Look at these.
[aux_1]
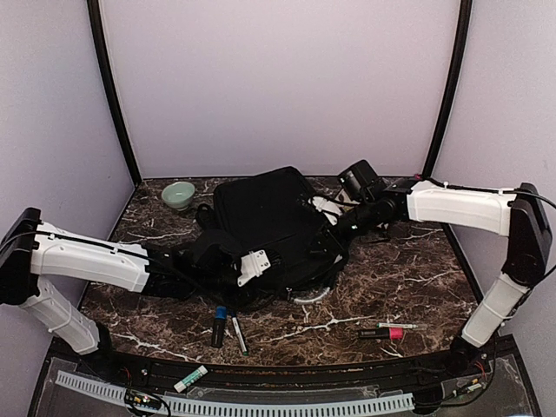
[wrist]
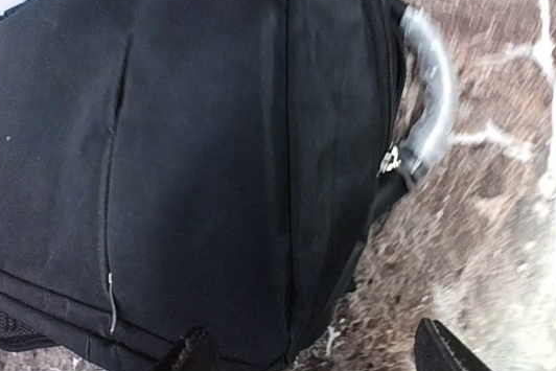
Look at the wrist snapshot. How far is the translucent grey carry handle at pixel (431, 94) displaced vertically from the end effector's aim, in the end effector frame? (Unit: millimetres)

38 mm up.

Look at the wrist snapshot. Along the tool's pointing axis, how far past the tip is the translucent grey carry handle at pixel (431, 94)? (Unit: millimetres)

132 mm.

